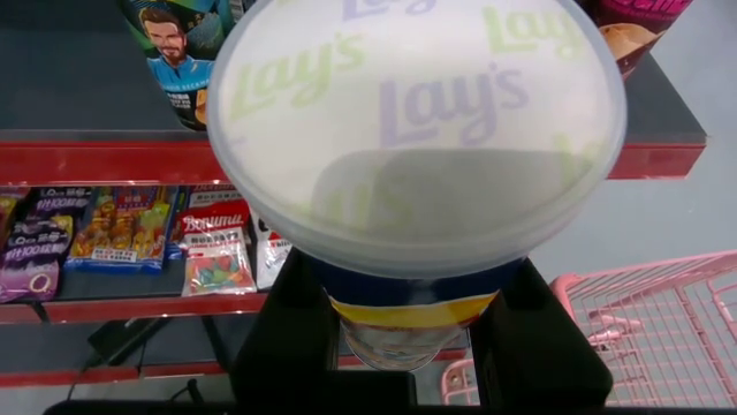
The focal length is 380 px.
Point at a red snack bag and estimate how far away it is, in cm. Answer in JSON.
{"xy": [215, 241], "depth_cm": 69.3}
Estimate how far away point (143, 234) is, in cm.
69.2
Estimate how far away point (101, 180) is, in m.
0.334
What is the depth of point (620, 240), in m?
1.407
